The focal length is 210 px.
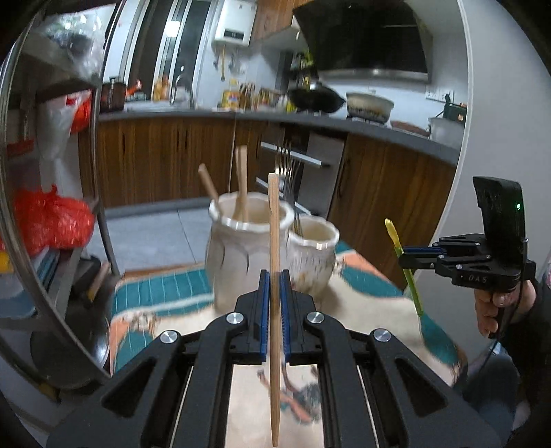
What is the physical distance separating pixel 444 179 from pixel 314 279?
1.552 ft

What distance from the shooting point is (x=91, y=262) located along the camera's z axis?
568 millimetres

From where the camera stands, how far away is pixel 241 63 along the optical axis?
1.65 m

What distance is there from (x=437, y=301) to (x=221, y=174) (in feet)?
5.24

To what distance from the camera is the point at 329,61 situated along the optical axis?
112.9 centimetres

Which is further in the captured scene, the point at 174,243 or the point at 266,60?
the point at 266,60

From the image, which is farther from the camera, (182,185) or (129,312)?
(182,185)

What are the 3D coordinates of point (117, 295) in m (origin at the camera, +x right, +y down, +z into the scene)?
(-0.210, 0.094, 0.220)

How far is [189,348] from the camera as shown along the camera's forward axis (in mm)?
65

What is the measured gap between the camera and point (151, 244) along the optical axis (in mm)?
1148

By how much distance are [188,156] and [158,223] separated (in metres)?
0.53

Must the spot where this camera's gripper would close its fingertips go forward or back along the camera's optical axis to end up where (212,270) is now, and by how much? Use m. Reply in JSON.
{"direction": "forward", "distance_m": 0.072}

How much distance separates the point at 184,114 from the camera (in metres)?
1.24

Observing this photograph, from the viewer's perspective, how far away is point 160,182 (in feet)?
4.54

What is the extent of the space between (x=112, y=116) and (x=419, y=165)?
163.6 cm

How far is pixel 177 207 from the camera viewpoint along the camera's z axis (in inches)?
60.88

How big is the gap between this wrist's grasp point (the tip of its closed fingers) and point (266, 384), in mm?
126

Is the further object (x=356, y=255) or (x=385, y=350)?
(x=356, y=255)

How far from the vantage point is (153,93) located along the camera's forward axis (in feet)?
4.75

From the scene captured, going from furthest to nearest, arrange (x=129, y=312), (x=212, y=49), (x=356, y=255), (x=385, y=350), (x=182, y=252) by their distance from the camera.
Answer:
(x=212, y=49)
(x=182, y=252)
(x=356, y=255)
(x=129, y=312)
(x=385, y=350)

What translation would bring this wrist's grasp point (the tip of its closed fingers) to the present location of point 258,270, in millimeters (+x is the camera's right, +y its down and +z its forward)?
(-13, 6, 61)

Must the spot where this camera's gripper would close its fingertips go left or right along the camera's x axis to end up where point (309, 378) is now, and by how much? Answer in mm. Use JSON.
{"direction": "right", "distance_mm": 38}

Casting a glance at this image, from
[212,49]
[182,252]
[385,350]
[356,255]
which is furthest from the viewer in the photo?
[212,49]

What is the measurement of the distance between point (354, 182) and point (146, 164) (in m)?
1.34

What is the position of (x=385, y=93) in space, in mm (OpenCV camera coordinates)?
(687, -812, 977)

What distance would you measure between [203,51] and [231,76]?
423 mm

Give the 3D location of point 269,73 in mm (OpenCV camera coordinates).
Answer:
(-32, -1455, 1644)
